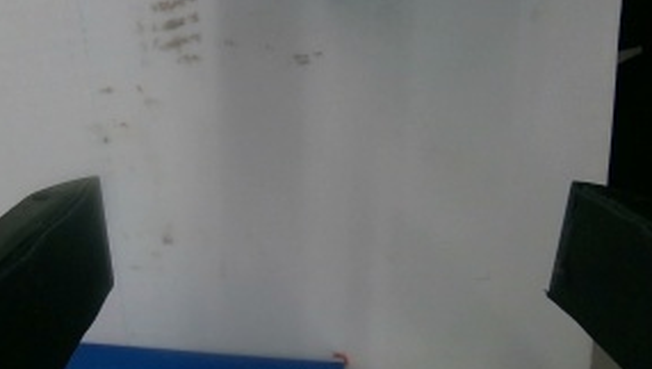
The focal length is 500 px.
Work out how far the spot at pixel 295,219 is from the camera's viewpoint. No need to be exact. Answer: Depth: 30 cm.
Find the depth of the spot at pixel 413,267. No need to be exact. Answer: It's roughly 30 cm from the lens.
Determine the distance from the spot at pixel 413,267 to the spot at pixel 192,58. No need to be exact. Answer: Roughly 18 cm in a straight line.
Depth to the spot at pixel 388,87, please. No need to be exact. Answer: 28 cm or so.
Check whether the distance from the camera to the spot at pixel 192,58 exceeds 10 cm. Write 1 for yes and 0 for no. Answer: 1
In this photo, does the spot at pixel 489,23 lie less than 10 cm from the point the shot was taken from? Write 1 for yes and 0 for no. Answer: 0
